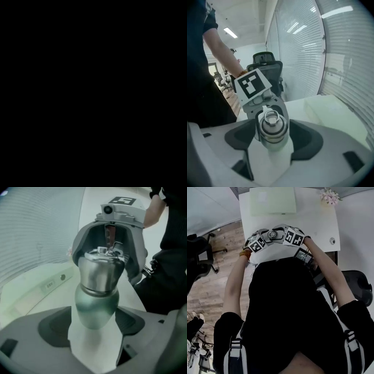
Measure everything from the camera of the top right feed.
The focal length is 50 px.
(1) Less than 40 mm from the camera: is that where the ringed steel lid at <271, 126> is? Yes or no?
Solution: no
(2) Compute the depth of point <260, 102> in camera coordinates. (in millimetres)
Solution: It's 138 mm away.
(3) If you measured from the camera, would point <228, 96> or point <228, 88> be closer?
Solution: Point <228, 96> is nearer the lens.
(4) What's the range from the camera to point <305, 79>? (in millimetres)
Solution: Point <305, 79> sits about 582 mm away.
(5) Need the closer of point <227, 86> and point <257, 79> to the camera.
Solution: Point <257, 79> is closer to the camera.
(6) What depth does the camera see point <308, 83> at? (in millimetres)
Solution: Looks like 565 mm.
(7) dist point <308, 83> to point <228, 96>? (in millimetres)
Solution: Just about 2807 mm.
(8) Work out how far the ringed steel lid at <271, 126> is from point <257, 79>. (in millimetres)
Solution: Around 107 mm, point to point.
